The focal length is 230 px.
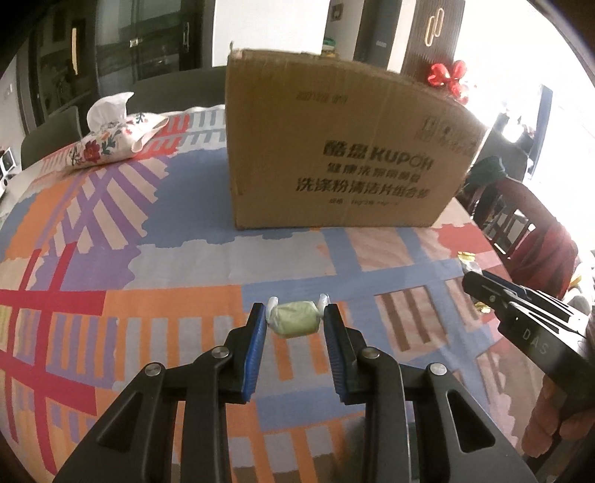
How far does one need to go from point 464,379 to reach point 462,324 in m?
0.05

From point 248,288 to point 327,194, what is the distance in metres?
0.10

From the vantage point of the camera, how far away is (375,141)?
0.14m

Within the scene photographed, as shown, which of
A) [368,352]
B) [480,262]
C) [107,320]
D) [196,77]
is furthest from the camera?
[196,77]

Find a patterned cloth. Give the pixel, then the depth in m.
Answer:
(149, 260), 0.173 m

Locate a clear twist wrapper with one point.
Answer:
[296, 320]

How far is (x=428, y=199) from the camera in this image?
0.655 feet

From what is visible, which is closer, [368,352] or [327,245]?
[368,352]

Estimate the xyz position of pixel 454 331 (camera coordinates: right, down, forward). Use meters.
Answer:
(0.144, 0.071, 0.160)

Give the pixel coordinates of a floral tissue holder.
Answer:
[112,138]

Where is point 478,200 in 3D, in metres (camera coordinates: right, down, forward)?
(0.421, -0.120, 0.387)

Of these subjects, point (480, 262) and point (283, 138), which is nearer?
point (283, 138)

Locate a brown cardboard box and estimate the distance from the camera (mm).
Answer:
(342, 141), 143 mm

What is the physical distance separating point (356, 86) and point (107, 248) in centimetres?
25.5

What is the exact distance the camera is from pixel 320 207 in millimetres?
194

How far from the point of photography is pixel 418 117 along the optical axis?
0.416 ft

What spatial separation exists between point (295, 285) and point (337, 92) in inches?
5.55

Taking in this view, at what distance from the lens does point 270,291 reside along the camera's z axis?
6.72 inches

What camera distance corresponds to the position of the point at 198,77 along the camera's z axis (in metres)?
0.44

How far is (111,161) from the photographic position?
0.27m

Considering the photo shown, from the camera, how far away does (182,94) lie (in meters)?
0.45
